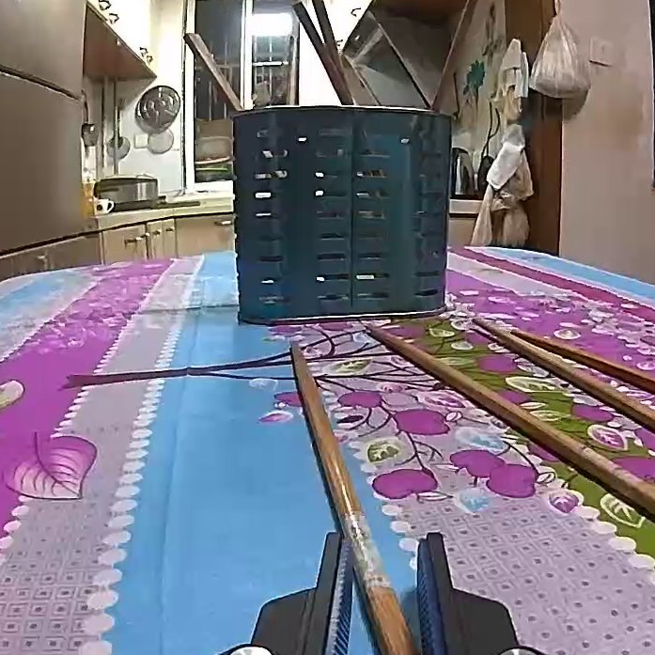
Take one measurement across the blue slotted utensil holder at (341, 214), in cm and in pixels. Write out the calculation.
True size ≈ 14.4 cm
Opposite edges: (233, 214), (449, 211)
Size in the image = √((449 − 233)² + (214 − 211)²) = 216 px
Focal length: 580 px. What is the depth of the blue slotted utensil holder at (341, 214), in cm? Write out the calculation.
Distance from the camera = focal length × true size ÷ size in the image = 580 × 14.4 ÷ 216 = 38.7 cm
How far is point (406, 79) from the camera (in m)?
2.302
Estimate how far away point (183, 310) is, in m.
0.419
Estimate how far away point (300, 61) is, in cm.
331.2
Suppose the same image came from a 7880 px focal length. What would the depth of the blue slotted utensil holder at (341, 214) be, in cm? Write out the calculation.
Distance from the camera = focal length × true size ÷ size in the image = 7880 × 14.4 ÷ 216 = 525.3 cm
